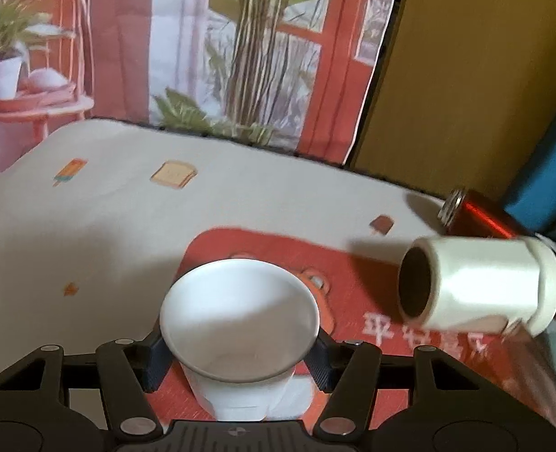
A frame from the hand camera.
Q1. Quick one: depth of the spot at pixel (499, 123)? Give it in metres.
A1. 0.41 m

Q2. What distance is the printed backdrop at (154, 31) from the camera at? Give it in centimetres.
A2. 46 cm

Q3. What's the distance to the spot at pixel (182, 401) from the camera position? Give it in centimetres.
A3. 17 cm

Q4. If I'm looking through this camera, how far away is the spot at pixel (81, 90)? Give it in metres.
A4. 0.50 m

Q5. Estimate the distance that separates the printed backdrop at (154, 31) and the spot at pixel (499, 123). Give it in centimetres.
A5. 55 cm

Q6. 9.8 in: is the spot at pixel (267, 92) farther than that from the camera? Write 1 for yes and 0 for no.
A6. 1

